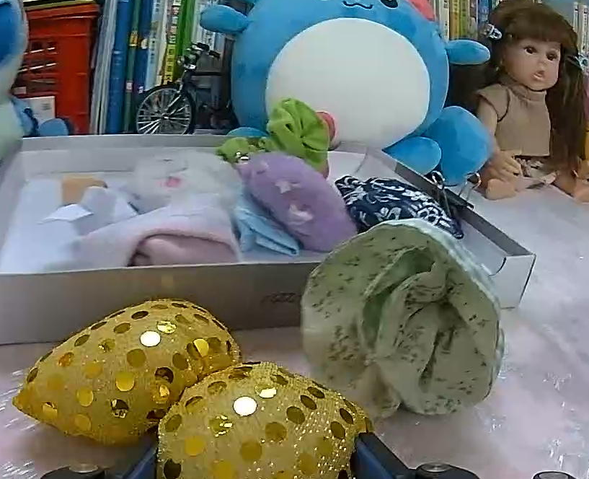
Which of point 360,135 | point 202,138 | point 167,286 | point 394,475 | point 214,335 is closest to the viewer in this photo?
point 394,475

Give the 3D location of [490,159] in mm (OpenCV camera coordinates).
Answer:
(199, -85, 521)

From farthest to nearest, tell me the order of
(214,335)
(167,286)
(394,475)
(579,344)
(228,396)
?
(579,344) → (167,286) → (214,335) → (228,396) → (394,475)

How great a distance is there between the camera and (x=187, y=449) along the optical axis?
0.398 ft

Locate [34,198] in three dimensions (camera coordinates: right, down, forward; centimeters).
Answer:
(-18.0, -3.3, 34.4)

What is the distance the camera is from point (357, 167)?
0.478 metres

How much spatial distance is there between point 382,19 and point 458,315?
338 mm

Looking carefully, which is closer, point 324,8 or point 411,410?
point 411,410

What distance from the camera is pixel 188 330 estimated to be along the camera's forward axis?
6.32 inches

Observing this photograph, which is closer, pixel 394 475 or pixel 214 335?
pixel 394 475

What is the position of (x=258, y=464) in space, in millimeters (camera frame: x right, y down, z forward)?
(-8, 52, 118)

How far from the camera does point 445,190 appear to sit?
373 millimetres

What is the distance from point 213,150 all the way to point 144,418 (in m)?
0.307

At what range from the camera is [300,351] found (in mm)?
235

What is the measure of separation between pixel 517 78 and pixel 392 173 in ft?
0.787

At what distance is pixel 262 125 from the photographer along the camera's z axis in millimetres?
474

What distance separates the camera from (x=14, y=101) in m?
0.372

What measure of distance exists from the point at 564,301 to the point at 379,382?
19.3 cm

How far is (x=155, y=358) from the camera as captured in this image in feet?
0.492

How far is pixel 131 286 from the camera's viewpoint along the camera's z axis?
0.690ft

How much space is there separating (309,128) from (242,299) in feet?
0.660

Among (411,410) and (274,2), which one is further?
(274,2)

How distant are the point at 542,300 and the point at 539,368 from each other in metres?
0.080
